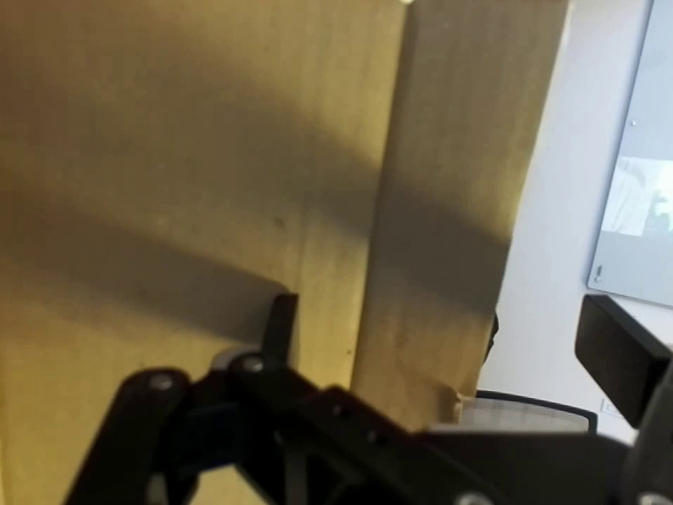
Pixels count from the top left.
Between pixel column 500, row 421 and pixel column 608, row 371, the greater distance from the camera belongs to pixel column 500, row 421.
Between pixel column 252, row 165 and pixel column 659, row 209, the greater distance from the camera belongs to pixel column 659, row 209.
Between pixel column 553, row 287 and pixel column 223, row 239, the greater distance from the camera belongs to pixel column 553, row 287.
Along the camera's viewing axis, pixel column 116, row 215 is 14.1 centimetres out.
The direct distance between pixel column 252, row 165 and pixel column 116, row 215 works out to 4.0 centimetres.
